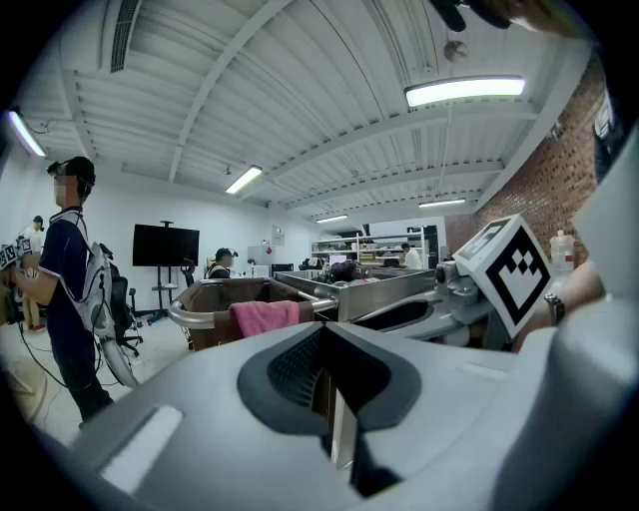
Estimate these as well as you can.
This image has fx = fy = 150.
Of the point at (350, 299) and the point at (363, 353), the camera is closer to the point at (363, 353).
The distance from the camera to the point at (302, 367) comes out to 79 millimetres.
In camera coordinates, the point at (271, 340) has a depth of 78 millimetres.
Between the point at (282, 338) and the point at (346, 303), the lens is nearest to the point at (282, 338).
